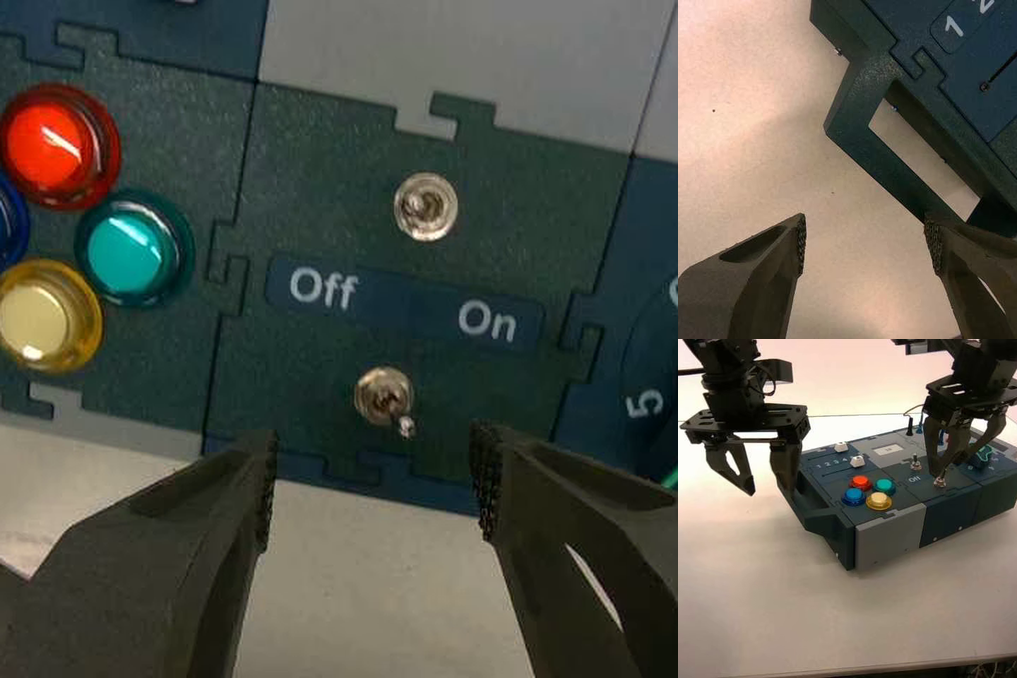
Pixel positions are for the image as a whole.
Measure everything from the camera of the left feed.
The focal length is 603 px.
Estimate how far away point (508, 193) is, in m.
0.16
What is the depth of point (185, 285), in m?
0.17
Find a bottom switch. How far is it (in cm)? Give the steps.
Position in the image: (384, 400)
Opposite edges: (383, 366), (383, 427)
Apparent span = 427 − 366 = 61 px
Physical span ≈ 1.8 cm
Depth = focal length × physical span ÷ apparent span = 603 × 1.8 ÷ 61 = 17.8 cm
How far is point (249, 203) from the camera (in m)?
0.16
